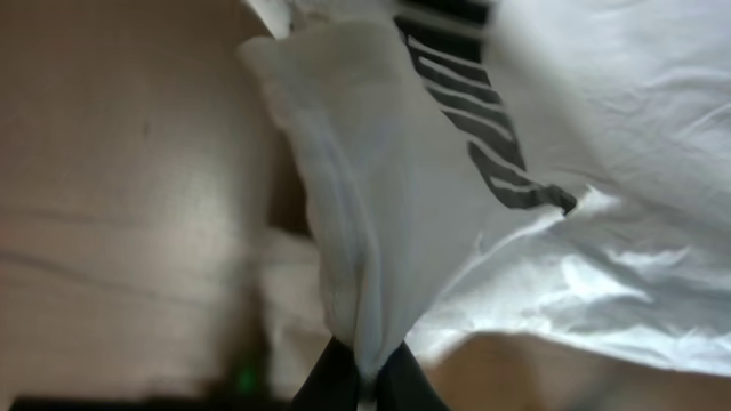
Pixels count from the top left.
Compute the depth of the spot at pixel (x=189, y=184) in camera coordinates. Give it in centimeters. 29.4 cm
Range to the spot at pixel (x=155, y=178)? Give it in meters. 0.286 m
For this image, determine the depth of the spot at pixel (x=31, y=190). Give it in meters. 0.268 m
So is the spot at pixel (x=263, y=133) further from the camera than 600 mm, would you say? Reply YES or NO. NO
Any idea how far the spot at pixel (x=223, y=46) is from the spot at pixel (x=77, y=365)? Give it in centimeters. 31.6 cm
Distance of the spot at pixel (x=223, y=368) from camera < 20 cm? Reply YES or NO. NO
